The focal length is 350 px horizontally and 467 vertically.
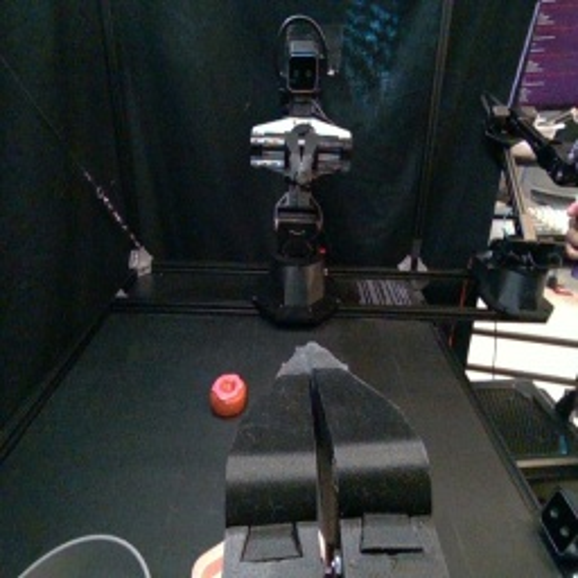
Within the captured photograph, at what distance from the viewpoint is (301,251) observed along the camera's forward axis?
2.624ft
